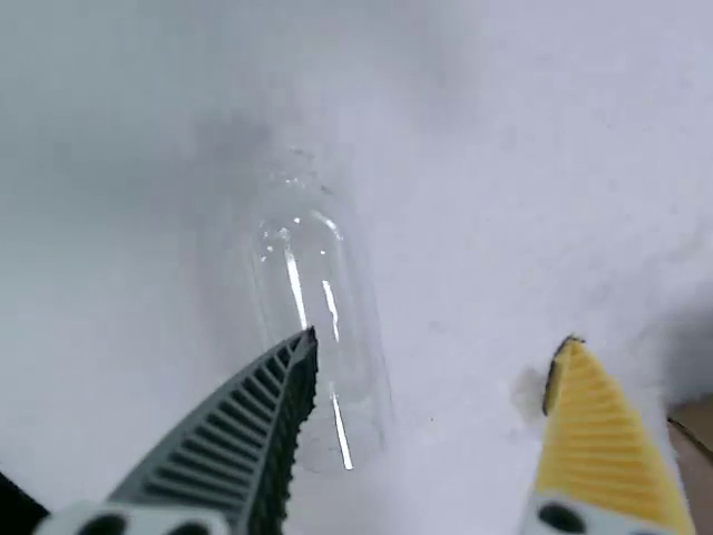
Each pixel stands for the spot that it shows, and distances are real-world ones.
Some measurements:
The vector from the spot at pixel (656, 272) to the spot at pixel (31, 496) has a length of 26.9 cm.
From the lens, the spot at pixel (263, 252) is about 17.4 cm away.
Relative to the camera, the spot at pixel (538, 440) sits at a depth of 21.0 cm.
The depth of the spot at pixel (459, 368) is 19.5 cm.
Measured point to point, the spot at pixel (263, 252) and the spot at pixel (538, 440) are 13.8 cm apart.
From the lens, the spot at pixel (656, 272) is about 17.9 cm away.
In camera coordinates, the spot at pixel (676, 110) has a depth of 15.6 cm.
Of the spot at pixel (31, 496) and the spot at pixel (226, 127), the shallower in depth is the spot at pixel (226, 127).
